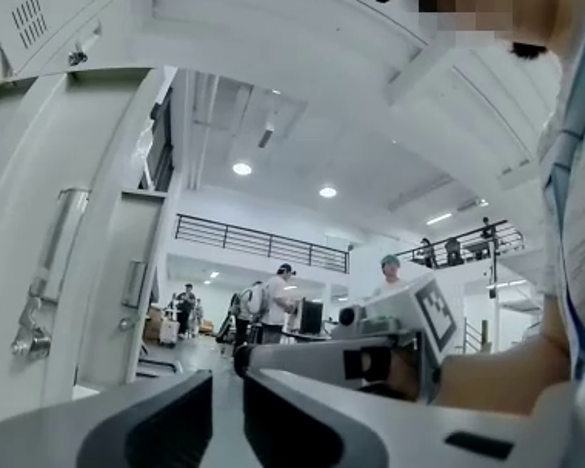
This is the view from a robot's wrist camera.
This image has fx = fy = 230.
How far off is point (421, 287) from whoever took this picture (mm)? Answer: ~191mm
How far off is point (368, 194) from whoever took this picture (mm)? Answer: ~6210mm
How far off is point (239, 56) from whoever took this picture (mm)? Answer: ~1292mm
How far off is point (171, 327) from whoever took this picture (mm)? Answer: ~3307mm
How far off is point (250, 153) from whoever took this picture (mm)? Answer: ~5189mm
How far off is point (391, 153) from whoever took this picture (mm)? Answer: ~5027mm
